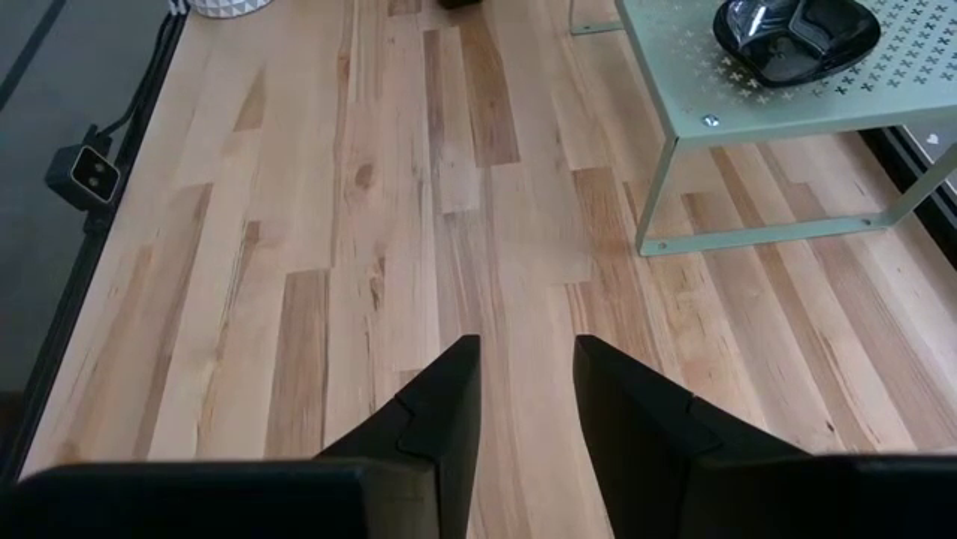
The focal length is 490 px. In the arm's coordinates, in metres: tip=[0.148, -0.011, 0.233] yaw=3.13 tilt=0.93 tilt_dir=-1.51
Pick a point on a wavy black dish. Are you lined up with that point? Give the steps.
Wavy black dish: pixel (799, 39)
Where the gripper would land if lowered vertically: (541, 498)
Offset right in the picture ≈ 0.166 m
Offset up in the picture ≈ 0.228 m
Picture right, in the arm's axes = (cos(yaw), sin(yaw)) = (cos(3.13), sin(3.13)) = (-1.000, 0.012)
Picture up, in the arm's axes = (-sin(yaw), cos(yaw)) = (-0.012, -1.000)
Move = offset right · picture right + offset up · picture up = 0.166 · (-1.000, 0.012) + 0.228 · (-0.012, -1.000) = (-0.169, -0.226) m
Goal = tip + move = (0.148, -0.011) + (-0.169, -0.226) = (-0.021, -0.237) m
Length of the move = √((-0.169)² + (-0.226)²) = 0.282 m
Lined up (within 0.02 m)? 0.282 ≥ 0.02, so no
